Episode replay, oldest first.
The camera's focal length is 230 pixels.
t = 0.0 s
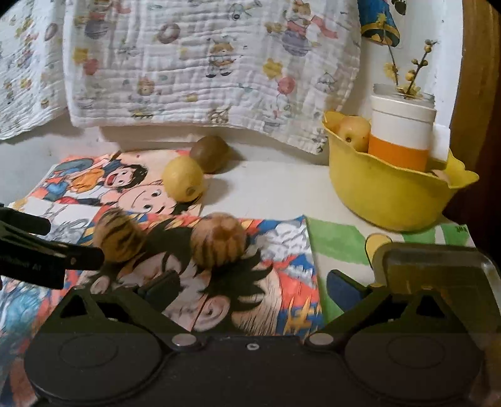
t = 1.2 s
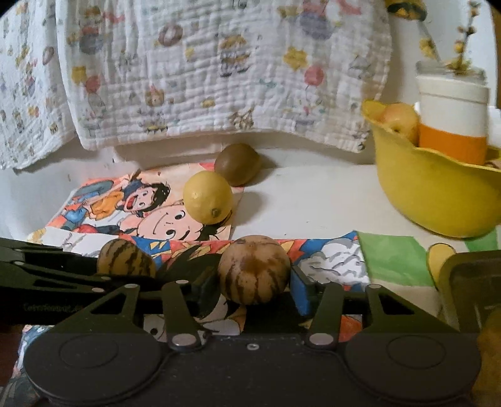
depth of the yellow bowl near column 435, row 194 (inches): 5.8
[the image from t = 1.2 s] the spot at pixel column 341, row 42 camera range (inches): 7.7
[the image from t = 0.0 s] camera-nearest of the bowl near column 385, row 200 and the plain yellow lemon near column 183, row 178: bowl
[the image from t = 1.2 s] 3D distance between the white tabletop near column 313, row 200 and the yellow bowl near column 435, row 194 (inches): 5.5
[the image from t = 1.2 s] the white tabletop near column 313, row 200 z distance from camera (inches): 10.4
